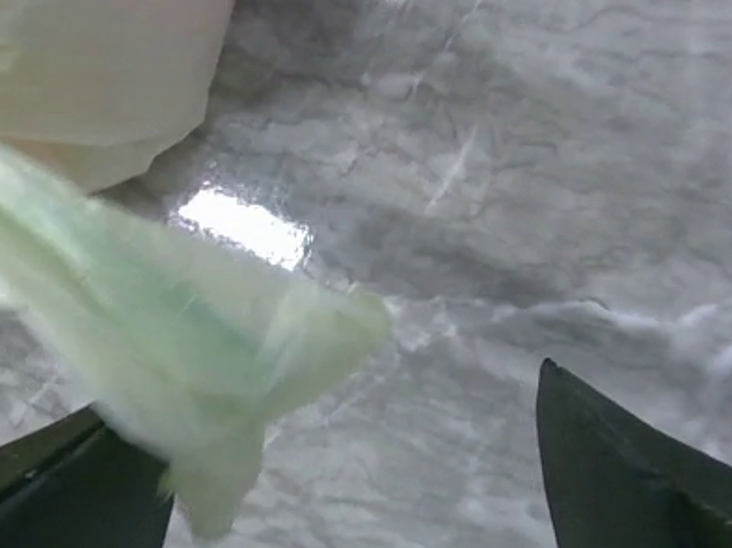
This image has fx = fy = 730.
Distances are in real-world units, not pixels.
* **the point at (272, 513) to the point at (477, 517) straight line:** 7.1 cm
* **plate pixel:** Plate not found
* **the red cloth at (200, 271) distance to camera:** Not in this picture
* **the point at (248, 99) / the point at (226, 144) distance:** 1.5 cm
